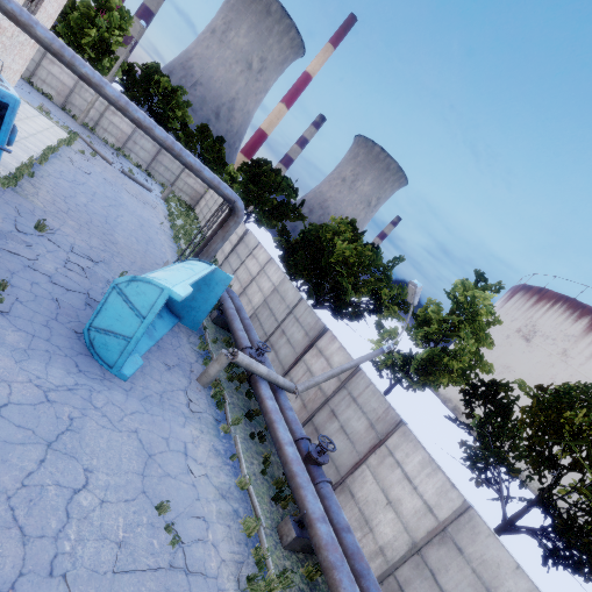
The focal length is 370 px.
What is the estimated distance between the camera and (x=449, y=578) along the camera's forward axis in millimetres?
8748

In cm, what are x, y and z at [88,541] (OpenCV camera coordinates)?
(-338, 399, 572)

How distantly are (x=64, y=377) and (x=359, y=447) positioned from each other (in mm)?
9073

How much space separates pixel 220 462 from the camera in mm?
9754

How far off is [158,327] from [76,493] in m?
7.40

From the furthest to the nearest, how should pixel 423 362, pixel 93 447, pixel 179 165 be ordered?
pixel 179 165, pixel 423 362, pixel 93 447

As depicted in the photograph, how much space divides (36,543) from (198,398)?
21.0 feet

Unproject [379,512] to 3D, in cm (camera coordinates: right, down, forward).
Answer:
(245, 639, 1069)

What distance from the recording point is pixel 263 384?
12847mm

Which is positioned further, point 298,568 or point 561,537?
point 561,537

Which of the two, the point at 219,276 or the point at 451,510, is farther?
the point at 219,276

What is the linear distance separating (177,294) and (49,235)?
24.5ft

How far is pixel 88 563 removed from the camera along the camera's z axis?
5451mm

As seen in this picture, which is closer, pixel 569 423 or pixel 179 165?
pixel 569 423

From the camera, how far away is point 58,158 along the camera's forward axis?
2163 centimetres

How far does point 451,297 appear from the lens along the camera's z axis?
2042 cm

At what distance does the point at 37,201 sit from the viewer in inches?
584

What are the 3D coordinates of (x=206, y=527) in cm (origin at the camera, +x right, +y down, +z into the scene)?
(-193, 497, 763)

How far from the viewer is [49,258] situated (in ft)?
39.2

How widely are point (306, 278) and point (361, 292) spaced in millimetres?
4658

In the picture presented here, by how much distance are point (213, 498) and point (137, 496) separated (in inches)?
79.5

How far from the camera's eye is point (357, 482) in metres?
11.7

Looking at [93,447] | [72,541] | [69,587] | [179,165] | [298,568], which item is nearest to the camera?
[69,587]
